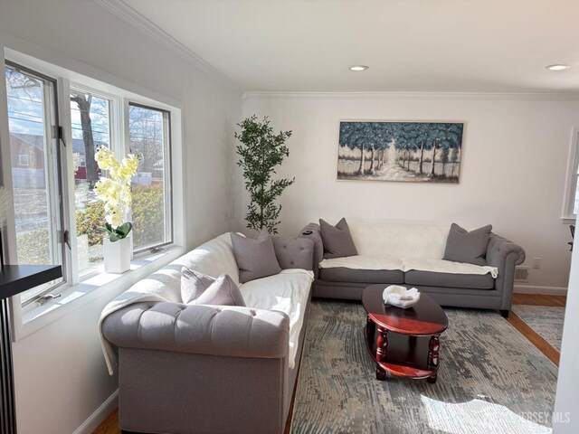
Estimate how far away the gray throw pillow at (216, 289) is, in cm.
217.0
